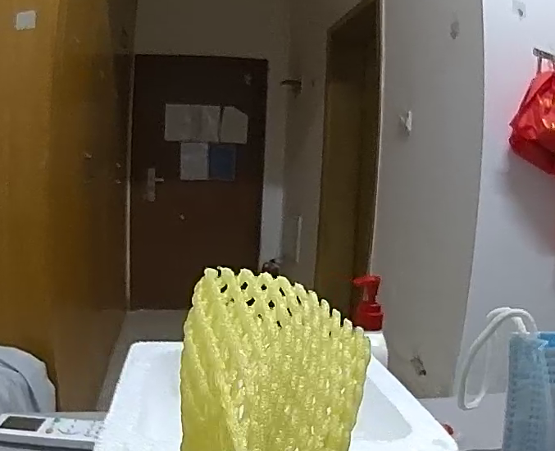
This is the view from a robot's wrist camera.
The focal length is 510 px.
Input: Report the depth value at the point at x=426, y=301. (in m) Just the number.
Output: 1.777
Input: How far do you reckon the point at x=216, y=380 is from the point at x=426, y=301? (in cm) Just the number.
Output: 175.7
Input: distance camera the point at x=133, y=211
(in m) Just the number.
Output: 3.880
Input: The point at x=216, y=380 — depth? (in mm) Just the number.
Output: 127
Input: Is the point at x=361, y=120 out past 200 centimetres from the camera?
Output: yes
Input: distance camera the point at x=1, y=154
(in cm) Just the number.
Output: 129.7
